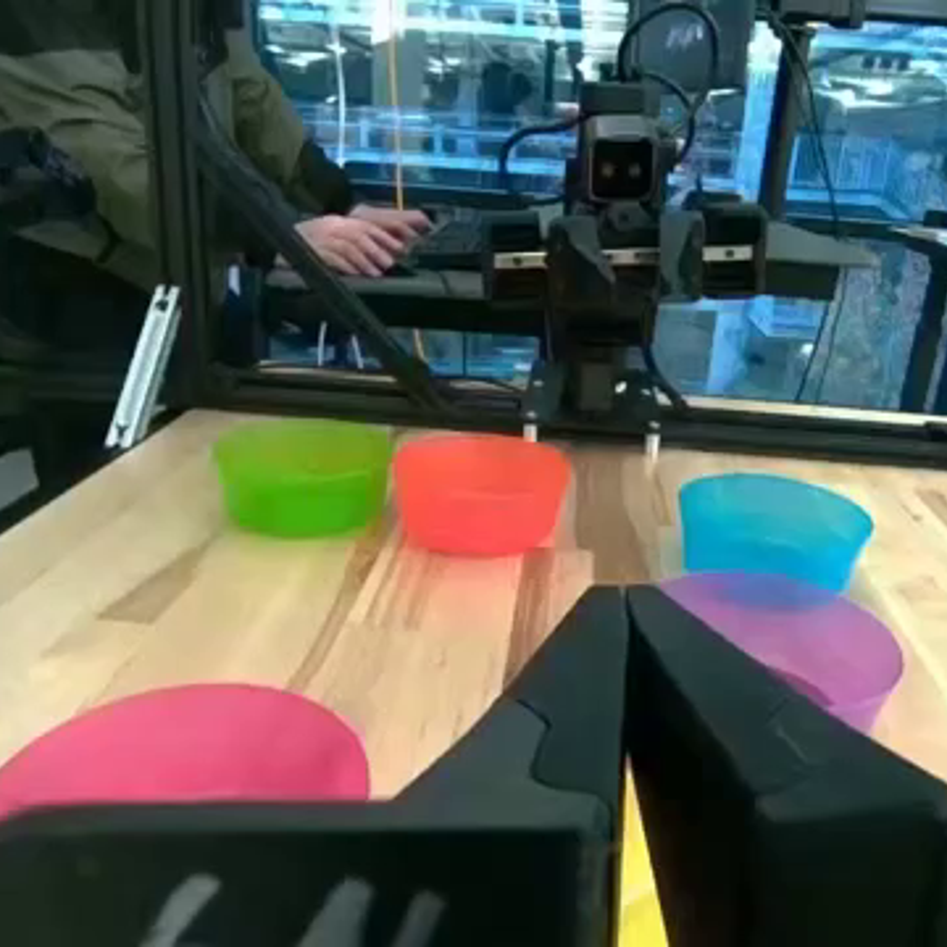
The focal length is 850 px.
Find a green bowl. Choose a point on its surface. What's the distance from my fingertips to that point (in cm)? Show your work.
Where the fingertips would meet: pixel (631, 620), depth ≈ 10.9 cm
Green bowl: pixel (332, 485), depth ≈ 53.0 cm
Forward = object depth − fingertip depth = 53.0 − 10.9 = 42.1 cm
Right of the fingertips ≈ -14.5 cm
Down from the fingertips ≈ -1.2 cm
Total distance = √(forward² + right² + down²) = √(42.1² + (-14.5)² + (-1.2)²) = 44.5 cm
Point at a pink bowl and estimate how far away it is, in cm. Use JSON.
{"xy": [203, 740], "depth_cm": 30.9}
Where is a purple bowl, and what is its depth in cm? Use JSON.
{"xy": [787, 622], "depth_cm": 43.9}
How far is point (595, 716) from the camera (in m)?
0.070
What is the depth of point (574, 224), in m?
0.566
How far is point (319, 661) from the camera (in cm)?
41.3
